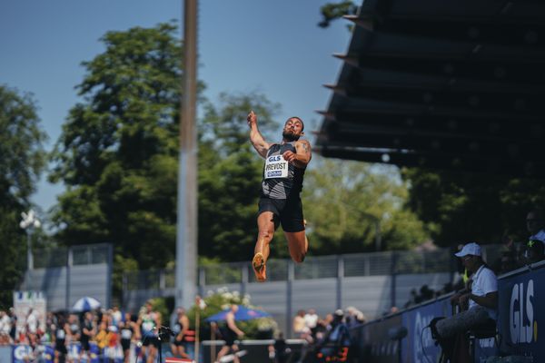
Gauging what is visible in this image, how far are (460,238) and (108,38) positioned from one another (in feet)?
94.4

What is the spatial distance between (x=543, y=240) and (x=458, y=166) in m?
19.7

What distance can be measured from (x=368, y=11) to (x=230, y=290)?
25.5 m

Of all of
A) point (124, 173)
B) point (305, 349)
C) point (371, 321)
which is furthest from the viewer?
point (124, 173)

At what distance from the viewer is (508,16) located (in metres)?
21.3

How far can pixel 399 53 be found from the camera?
79.2 ft

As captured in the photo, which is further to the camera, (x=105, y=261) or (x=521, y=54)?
(x=105, y=261)

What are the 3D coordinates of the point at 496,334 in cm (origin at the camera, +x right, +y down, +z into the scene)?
(232, 159, 1185)

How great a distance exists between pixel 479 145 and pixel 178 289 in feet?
40.5

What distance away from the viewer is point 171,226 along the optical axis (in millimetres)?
65188

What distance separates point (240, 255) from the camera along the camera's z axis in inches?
2648

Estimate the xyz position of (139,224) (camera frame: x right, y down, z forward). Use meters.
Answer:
(-7.51, 2.43, 64.38)

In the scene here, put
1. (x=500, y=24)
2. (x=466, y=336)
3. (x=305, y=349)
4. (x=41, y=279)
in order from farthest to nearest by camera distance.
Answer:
(x=41, y=279) → (x=305, y=349) → (x=500, y=24) → (x=466, y=336)

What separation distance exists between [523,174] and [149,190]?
36.6 m

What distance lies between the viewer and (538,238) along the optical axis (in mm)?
12859

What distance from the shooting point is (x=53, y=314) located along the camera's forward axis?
3147 cm

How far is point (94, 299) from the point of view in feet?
129

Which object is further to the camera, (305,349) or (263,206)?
(305,349)

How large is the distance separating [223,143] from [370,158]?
39.7 m

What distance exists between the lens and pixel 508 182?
43.2m

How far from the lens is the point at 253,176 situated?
67812mm

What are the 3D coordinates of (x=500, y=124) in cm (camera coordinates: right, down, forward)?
(574, -143, 2869)

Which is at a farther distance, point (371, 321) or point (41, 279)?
point (41, 279)
